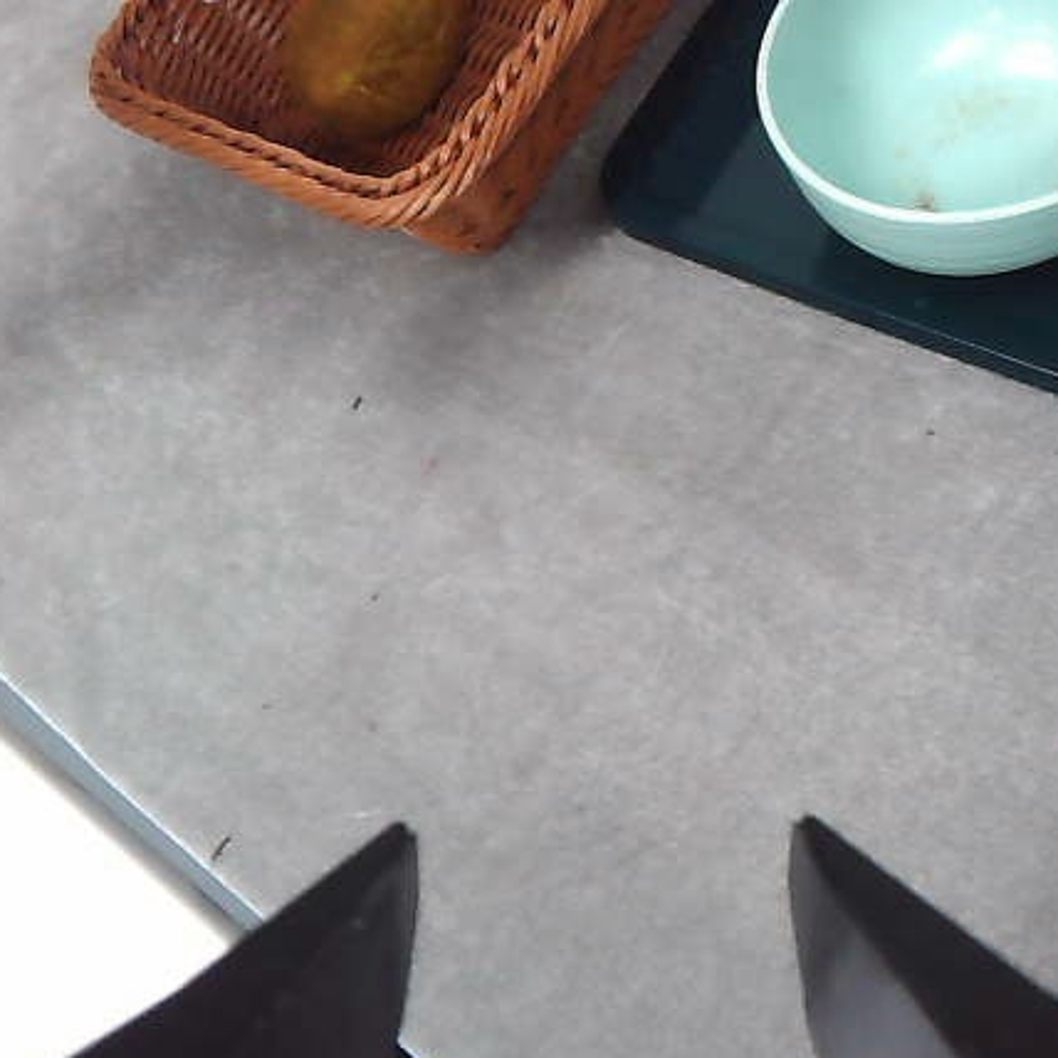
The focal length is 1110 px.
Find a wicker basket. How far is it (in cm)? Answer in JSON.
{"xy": [186, 72], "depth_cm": 43.6}
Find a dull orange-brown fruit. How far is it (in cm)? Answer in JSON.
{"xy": [367, 63], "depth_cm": 38.7}
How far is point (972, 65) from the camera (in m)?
0.353
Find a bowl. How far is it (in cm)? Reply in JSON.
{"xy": [970, 137], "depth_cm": 35.0}
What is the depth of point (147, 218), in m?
0.469
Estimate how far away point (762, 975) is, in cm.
28.5
